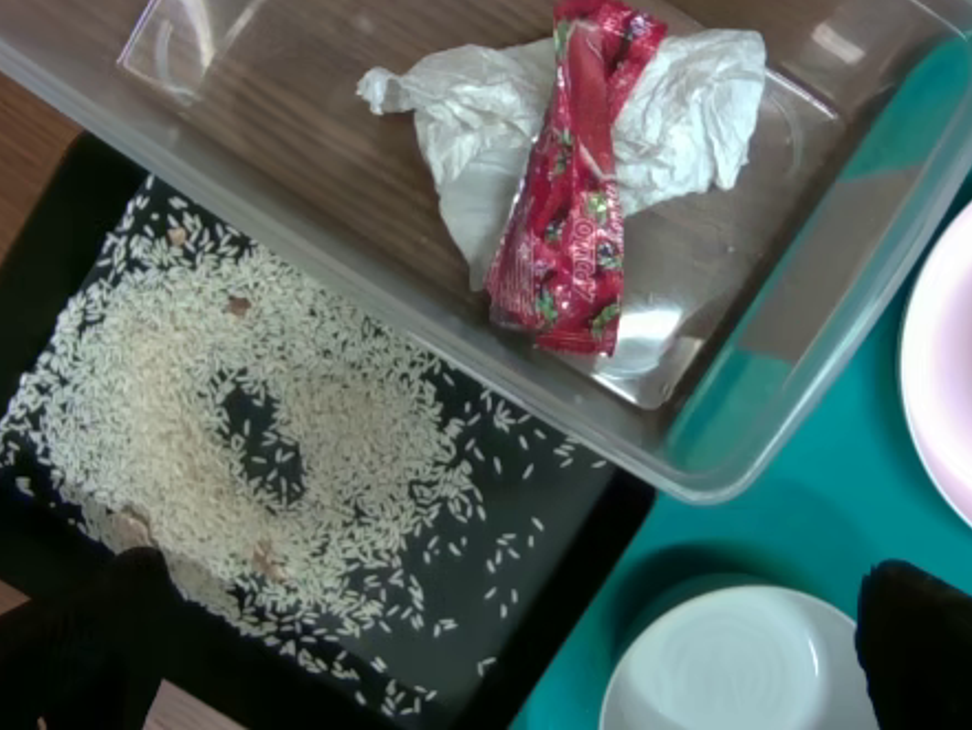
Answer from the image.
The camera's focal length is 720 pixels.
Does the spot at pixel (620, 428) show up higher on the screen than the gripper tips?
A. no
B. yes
B
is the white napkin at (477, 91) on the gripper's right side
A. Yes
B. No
B
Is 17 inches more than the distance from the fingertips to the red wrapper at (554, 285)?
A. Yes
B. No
A
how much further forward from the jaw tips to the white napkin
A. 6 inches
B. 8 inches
B
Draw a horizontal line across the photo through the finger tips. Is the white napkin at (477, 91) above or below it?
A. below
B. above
B
